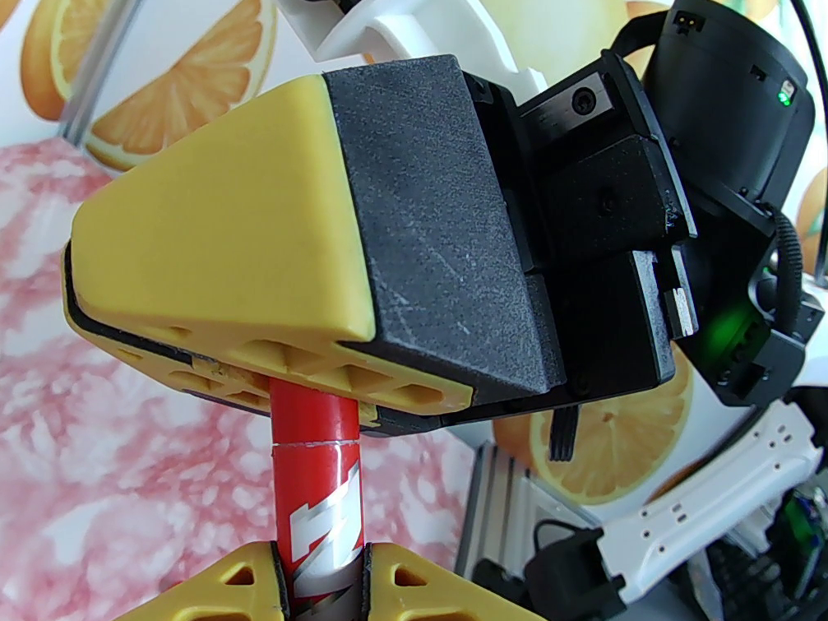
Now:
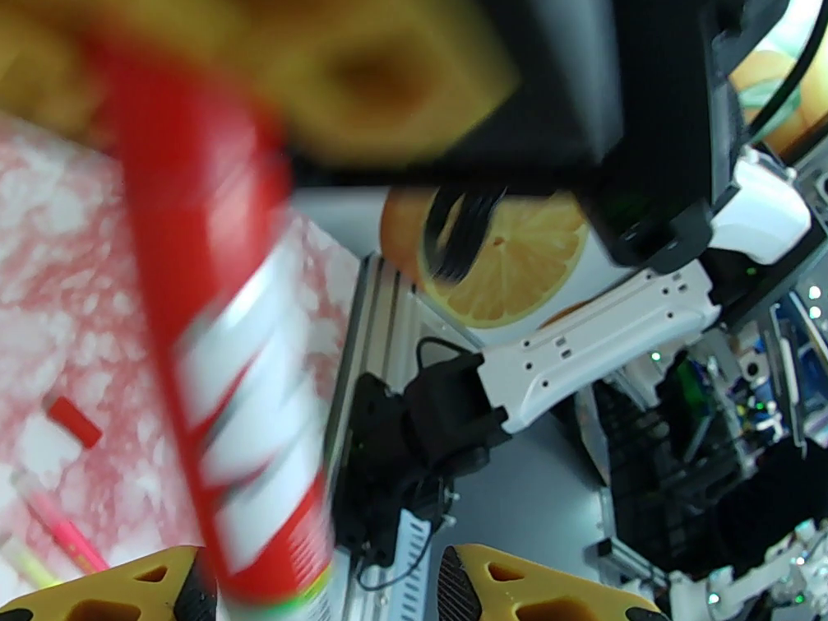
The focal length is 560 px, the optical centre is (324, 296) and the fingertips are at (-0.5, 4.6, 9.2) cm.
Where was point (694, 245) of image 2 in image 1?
[783, 377]
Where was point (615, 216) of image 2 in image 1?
[713, 364]
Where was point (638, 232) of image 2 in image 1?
[732, 377]
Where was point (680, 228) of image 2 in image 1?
[766, 363]
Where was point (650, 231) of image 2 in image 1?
[743, 372]
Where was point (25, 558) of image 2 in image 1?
out of view
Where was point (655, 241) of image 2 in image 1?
[750, 379]
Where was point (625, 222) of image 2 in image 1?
[720, 369]
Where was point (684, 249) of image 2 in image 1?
[776, 381]
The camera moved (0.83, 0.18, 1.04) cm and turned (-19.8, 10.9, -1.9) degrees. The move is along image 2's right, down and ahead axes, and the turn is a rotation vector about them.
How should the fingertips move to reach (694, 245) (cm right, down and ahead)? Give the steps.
In image 1: (783, 377)
Lens distortion: too large to triangulate
Depth ~ 17.5 cm
Right of the camera ~ 14.1 cm
Down from the camera ~ -1.9 cm
Offset = (right, down, depth) - fingertips = (14.1, -1.9, 17.5) - (-0.5, 4.6, 9.2) = (14.6, -6.5, 8.3) cm
Between the fingers? no
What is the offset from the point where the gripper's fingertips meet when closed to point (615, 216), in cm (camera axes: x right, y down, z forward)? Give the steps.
In image 1: (713, 364)
Lens distortion: too large to triangulate
Depth ~ 16.4 cm
Right of the camera ~ 9.6 cm
Down from the camera ~ -2.6 cm
Offset = (right, down, depth) - fingertips = (9.6, -2.6, 16.4) - (-0.5, 4.6, 9.2) = (10.1, -7.2, 7.2) cm
Between the fingers? no
